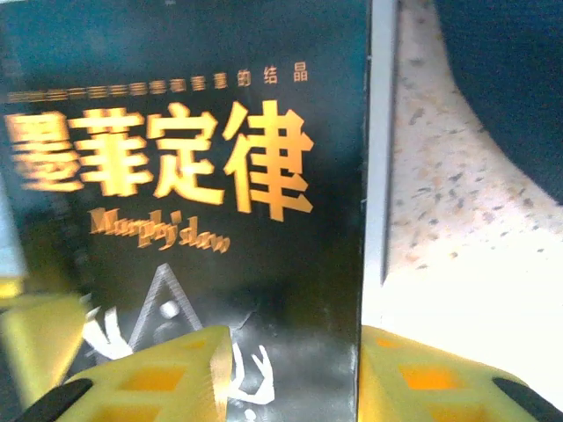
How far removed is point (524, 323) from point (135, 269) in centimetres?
12.5

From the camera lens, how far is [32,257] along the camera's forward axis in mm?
139

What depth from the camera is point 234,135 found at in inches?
3.47

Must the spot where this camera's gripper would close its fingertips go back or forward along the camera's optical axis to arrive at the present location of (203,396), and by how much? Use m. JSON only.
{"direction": "back", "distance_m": 0.027}

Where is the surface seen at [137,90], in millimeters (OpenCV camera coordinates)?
(-42, -36, 98)

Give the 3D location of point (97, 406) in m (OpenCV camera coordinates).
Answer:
(-0.031, 0.032, 0.057)

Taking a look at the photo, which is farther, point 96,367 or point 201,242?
point 201,242

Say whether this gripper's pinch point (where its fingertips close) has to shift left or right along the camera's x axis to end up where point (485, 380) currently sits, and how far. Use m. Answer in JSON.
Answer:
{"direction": "right", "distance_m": 0.035}

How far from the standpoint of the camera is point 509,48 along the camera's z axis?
0.272 feet

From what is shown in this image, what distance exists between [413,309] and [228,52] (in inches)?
3.70

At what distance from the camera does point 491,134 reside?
3.53 inches

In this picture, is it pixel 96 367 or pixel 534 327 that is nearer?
pixel 96 367

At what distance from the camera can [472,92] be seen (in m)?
0.088

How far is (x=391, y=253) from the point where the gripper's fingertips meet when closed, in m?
0.042

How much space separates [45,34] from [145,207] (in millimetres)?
62

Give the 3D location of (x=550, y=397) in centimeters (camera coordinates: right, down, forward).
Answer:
(8.3, 5.7, 10.6)

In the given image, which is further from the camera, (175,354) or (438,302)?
(438,302)

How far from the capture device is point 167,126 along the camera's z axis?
0.319 ft

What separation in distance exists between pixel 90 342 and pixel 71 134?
83mm

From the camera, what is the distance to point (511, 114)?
3.43 inches

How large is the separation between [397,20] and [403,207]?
0.166 ft

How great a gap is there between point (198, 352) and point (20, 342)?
0.066 meters

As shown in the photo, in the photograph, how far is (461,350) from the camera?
0.362ft

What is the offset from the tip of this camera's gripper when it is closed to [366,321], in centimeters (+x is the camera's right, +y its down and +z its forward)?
(2.7, 0.2, 2.4)

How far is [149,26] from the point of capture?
0.303 feet
